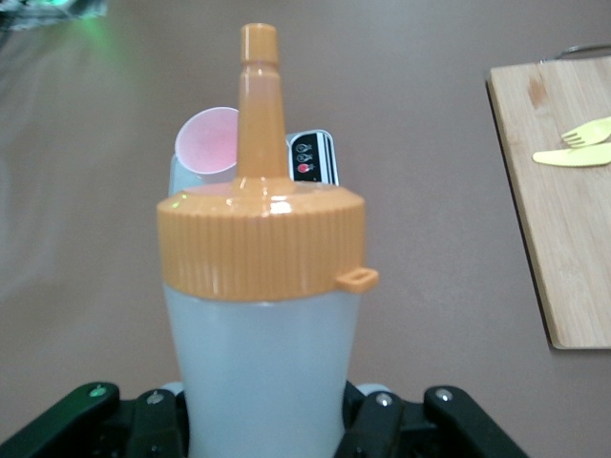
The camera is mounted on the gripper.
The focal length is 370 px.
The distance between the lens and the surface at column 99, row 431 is 10 centimetres.
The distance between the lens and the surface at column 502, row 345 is 35 centimetres.
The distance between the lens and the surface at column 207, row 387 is 8 centimetres.
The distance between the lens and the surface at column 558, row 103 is 42 centimetres.
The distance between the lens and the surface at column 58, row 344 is 42 centimetres.
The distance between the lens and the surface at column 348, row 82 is 51 centimetres.
